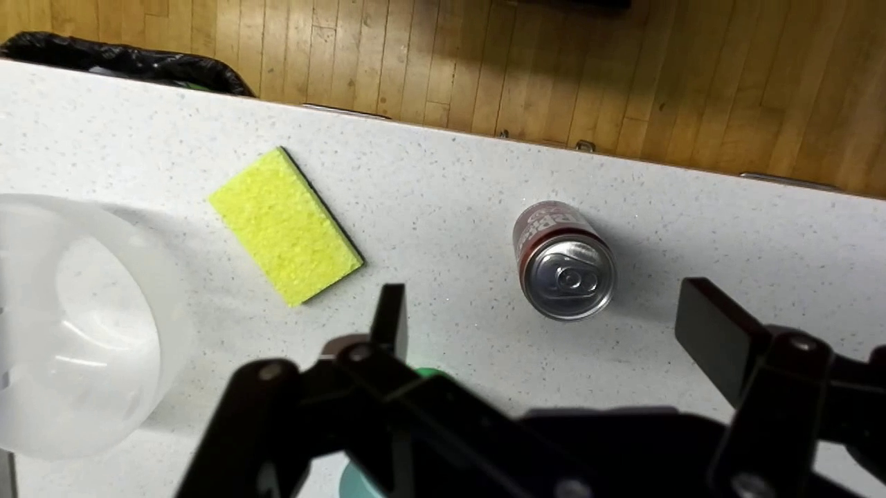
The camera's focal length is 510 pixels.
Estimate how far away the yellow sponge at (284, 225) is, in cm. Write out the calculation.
Real span ≈ 10.9 cm
Opposite edges: (243, 170), (329, 285)
Apparent span = sqrt((329 - 243)^2 + (285 - 170)^2) = 144 px
Depth = focal length * real span / apparent span = 510 * 10.9 / 144 = 38.6 cm
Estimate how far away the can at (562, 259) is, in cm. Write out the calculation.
Real span ≈ 5.5 cm
Opposite edges: (518, 267), (611, 252)
Apparent span = sqrt((611 - 518)^2 + (267 - 252)^2) = 94 px
Depth = focal length * real span / apparent span = 510 * 5.5 / 94 = 29.8 cm
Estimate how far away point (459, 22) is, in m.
1.152
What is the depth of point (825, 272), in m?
0.395
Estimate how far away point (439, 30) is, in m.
1.160
